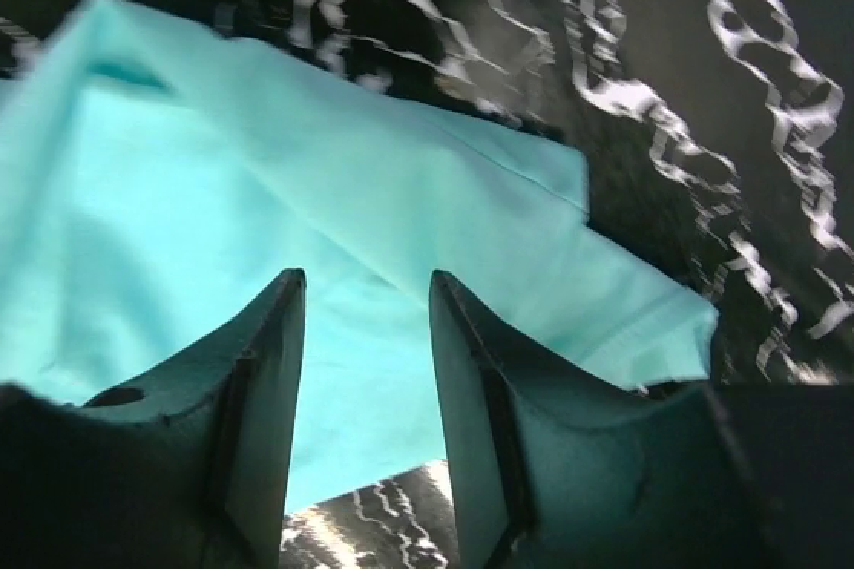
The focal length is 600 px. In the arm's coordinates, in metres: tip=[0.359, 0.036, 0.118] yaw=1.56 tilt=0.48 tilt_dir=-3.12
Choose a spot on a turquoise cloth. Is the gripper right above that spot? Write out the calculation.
Turquoise cloth: at (85, 212)
Spot straight below the gripper: (371, 178)
Offset right in the picture ~ -0.115 m
Offset up in the picture ~ -0.018 m
Picture right, in the arm's axes = (cos(yaw), sin(yaw)) = (cos(1.56), sin(1.56)) = (0.011, 1.000)
Picture up, in the arm's axes = (-sin(yaw), cos(yaw)) = (-1.000, 0.011)
Move = offset right * picture right + offset up * picture up = -0.115 * (0.011, 1.000) + (-0.018) * (-1.000, 0.011) = (0.017, -0.115) m
Goal = tip + move = (0.359, 0.036) + (0.017, -0.115) = (0.376, -0.079) m
Distance to move = sqrt(0.017**2 + (-0.115)**2) = 0.116 m
Lined up (within 0.02 m)? 0.116 >= 0.02, so no
